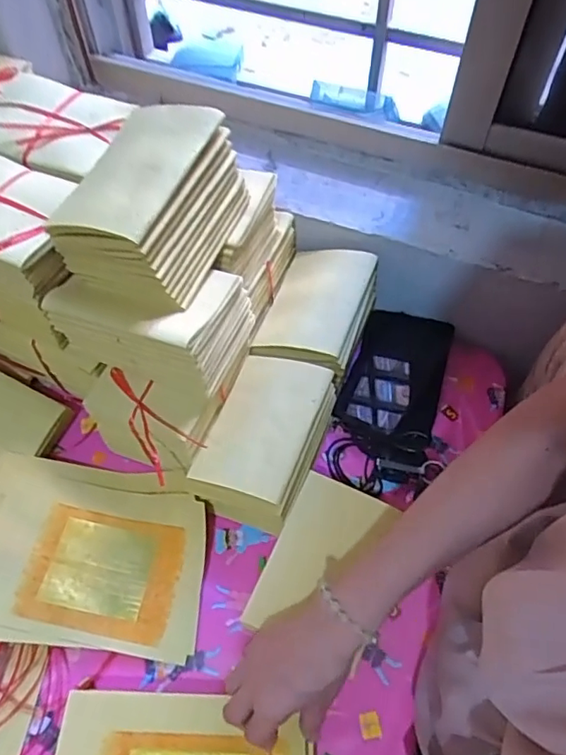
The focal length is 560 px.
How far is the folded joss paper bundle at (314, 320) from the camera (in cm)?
67.8
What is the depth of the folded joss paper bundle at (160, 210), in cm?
53.9
